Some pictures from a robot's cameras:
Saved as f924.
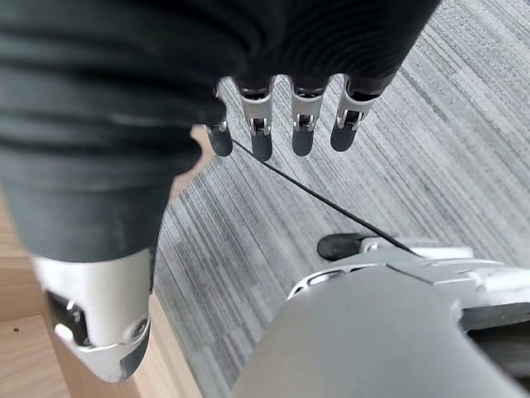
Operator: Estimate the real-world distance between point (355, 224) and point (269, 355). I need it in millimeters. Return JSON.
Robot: {"answer_mm": 502}
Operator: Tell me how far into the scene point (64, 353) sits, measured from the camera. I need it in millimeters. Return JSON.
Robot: {"answer_mm": 651}
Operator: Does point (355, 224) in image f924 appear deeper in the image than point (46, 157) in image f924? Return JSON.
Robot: {"answer": true}
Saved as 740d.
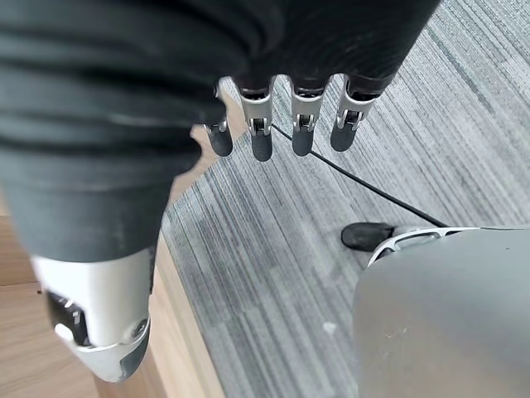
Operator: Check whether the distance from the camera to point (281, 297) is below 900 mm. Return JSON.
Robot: {"answer": true}
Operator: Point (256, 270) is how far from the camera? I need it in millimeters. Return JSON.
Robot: {"answer_mm": 635}
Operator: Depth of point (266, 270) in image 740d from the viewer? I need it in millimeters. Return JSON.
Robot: {"answer_mm": 626}
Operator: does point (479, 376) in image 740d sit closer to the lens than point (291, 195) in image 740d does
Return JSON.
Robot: {"answer": true}
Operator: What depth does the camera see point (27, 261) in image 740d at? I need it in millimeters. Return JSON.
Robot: {"answer_mm": 565}
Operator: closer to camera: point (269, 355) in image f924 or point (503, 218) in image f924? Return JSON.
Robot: {"answer": "point (269, 355) in image f924"}
